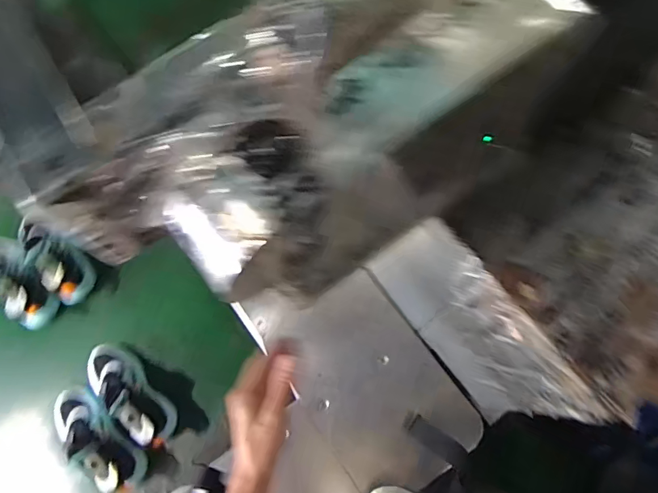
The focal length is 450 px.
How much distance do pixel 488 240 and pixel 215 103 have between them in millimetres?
297

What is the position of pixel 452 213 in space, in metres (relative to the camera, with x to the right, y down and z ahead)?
(0.118, -0.031, 0.428)

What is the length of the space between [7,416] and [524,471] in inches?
60.46

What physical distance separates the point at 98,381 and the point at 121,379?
0.237ft

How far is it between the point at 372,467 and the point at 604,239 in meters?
0.665

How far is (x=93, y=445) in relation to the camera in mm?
730

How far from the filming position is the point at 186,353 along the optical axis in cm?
86.3

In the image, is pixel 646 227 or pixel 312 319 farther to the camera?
pixel 312 319

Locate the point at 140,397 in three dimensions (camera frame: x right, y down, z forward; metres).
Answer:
(-0.316, 0.254, 0.757)

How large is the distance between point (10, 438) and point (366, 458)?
3.180ft

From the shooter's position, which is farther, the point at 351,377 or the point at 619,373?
the point at 351,377

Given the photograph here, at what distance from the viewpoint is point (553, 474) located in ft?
4.565

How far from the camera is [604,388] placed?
399mm

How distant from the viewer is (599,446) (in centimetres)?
130.9

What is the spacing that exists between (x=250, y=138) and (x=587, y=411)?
0.383 meters

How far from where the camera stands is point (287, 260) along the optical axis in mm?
275

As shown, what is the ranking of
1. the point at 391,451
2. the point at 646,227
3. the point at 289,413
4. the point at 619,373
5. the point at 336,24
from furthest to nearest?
the point at 391,451 → the point at 289,413 → the point at 646,227 → the point at 619,373 → the point at 336,24

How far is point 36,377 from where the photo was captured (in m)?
1.175

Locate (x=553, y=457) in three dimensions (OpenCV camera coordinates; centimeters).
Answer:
(70.7, 66.2, 141.3)

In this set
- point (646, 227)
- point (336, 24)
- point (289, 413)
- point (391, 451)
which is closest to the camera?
point (336, 24)

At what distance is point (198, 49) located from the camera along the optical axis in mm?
239

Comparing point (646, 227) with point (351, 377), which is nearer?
point (646, 227)

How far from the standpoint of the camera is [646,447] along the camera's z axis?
3.958 ft
